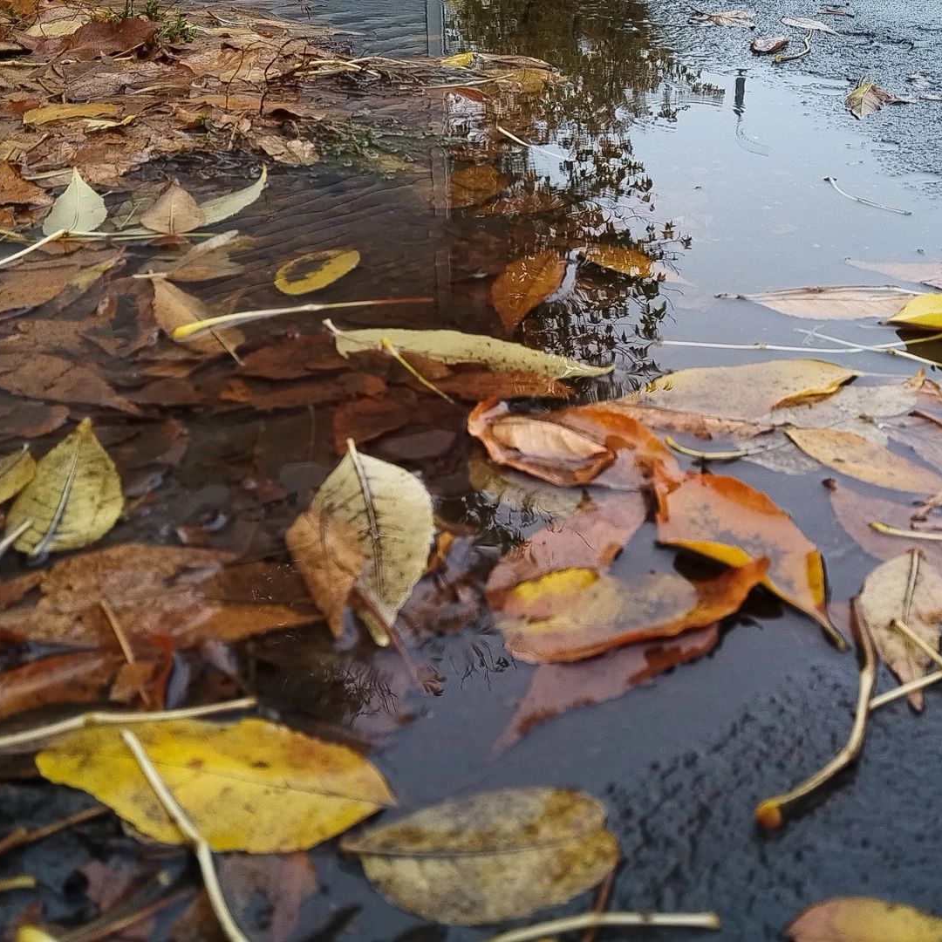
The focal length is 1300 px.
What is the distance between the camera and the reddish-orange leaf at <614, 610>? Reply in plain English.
The camera is 343 mm from the reddish-orange leaf at <614, 610>.
